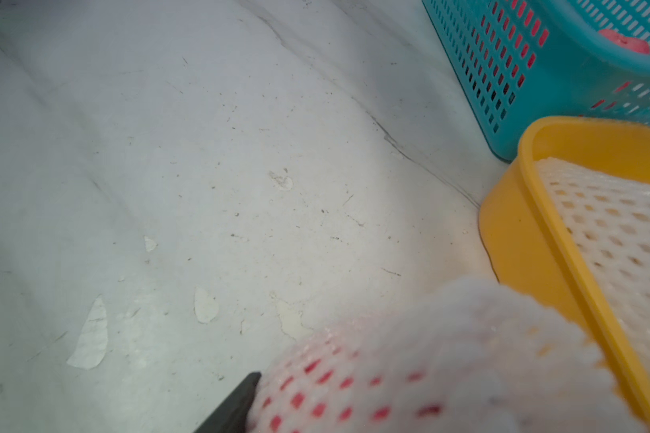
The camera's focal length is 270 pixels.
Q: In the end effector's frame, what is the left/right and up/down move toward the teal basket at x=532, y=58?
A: 111 mm to the right, then 105 mm up.
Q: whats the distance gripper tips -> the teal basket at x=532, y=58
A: Roughly 211 mm.
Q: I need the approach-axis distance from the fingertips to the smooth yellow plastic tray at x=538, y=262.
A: Roughly 55 mm.
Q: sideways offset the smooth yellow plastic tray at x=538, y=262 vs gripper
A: 89 mm to the right.
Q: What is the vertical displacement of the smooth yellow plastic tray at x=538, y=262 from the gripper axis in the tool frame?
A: 14 mm up.
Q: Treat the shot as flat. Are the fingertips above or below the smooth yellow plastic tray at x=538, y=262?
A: Below.
